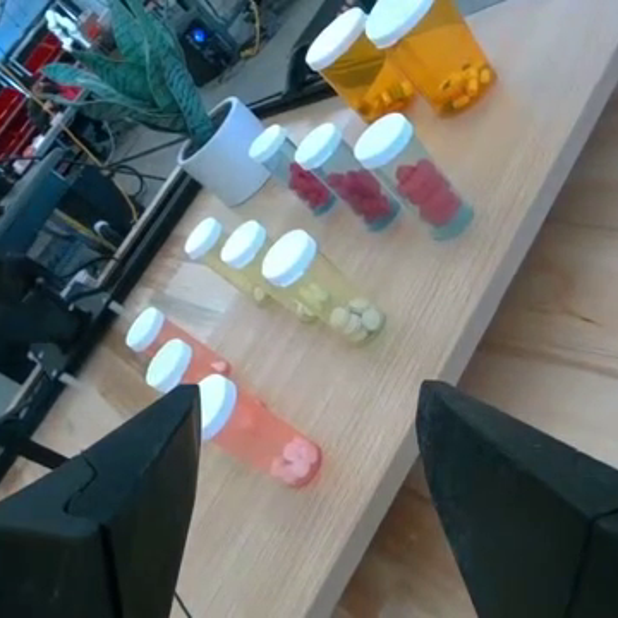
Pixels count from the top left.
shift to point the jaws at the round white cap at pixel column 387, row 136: right 4.7 centimeters / up 4.3 centimeters
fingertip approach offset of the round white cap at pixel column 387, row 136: 16.2 centimeters
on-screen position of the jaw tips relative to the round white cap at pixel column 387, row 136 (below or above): below
